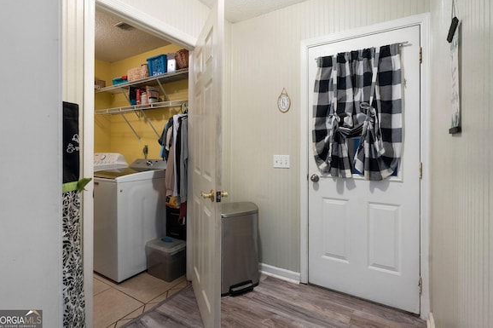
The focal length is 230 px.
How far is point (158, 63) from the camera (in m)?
2.799
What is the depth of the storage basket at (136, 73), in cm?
297.5
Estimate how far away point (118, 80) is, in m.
3.256
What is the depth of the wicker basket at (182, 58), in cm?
265.0
